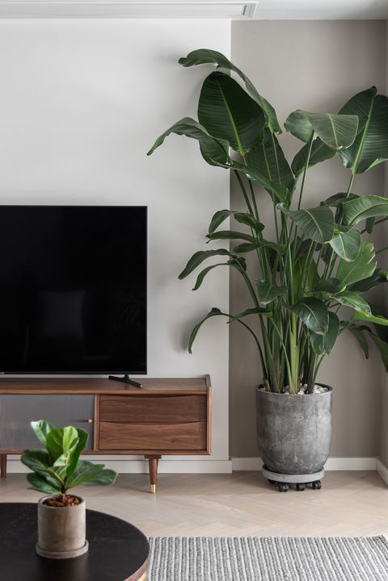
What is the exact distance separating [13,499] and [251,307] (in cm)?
158

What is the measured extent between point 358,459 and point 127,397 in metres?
1.38

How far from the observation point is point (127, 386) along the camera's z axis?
3.52 metres

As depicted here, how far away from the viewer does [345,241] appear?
118 inches

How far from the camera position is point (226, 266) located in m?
3.75

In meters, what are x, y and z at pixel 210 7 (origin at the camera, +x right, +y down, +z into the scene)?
(0.08, -1.45, 3.54)

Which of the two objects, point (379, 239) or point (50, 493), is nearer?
point (50, 493)

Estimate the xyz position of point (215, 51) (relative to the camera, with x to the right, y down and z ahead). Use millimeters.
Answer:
(111, -1240, 3584)

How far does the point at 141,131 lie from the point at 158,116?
12 cm

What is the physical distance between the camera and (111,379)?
368cm

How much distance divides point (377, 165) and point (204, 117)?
3.34 feet

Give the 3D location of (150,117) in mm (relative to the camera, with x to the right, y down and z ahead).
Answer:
(-232, -930, 3715)

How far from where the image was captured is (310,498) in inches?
134

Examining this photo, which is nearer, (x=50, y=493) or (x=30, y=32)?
(x=50, y=493)

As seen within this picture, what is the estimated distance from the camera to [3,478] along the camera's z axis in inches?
144

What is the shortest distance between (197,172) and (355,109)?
2.89 feet

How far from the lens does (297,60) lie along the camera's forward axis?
149 inches

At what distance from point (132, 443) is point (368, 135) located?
76.1 inches

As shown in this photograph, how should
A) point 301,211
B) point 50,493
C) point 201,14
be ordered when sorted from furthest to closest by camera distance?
point 201,14 > point 301,211 > point 50,493

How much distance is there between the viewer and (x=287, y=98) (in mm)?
3791

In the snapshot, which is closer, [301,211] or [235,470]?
[301,211]

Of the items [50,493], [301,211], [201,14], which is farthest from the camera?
[201,14]

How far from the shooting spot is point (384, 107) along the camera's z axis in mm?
3541
